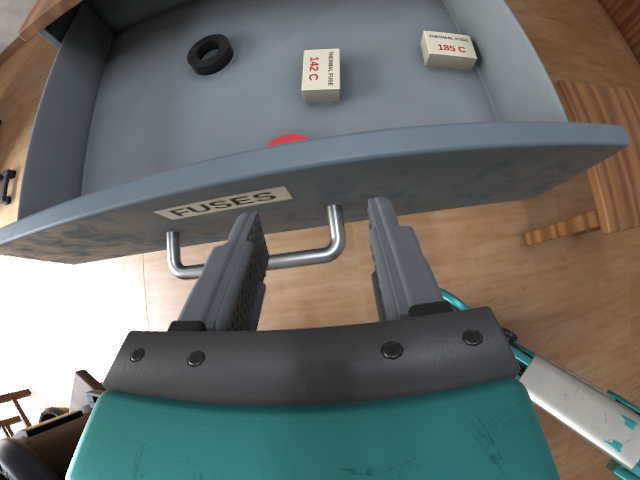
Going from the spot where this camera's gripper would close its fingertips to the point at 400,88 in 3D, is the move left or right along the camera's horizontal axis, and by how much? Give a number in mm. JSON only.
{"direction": "right", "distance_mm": 92}

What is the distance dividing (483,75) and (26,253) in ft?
1.838

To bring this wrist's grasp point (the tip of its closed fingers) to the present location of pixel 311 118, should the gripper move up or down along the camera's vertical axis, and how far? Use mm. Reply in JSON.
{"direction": "up", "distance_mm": 125}

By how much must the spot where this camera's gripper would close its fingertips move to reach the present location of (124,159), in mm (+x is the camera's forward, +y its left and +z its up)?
(181, 251, 99)

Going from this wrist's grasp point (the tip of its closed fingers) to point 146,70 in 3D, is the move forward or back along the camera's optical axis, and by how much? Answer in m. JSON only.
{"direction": "forward", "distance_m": 0.202}

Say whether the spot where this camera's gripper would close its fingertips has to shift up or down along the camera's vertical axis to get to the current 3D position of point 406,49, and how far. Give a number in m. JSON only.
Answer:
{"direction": "up", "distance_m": 0.228}

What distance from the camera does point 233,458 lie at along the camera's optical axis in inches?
1.64

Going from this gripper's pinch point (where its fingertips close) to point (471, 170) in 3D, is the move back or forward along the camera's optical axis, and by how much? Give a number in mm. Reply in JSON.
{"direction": "forward", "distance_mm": 27}

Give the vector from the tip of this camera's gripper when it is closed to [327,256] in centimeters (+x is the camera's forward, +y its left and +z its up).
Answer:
(7.1, -0.8, -1.7)

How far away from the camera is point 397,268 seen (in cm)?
9.7

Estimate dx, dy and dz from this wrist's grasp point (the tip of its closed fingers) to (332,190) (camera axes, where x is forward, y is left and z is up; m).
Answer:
(0.041, -0.010, 0.026)

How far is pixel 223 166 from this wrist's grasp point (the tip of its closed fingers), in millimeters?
60

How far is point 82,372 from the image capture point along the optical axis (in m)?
0.445

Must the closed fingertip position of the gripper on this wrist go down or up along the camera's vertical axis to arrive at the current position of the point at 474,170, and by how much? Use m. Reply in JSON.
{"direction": "up", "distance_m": 0.040}

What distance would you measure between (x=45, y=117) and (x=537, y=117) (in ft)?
1.827

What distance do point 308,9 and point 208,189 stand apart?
0.344 meters

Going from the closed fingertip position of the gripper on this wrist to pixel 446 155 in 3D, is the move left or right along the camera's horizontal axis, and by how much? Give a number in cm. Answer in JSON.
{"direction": "right", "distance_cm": 7.0}

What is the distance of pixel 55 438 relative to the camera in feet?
0.840

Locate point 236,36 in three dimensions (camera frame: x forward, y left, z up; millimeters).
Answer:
(345, 114, 277)

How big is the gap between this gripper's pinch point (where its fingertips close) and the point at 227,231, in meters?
0.144
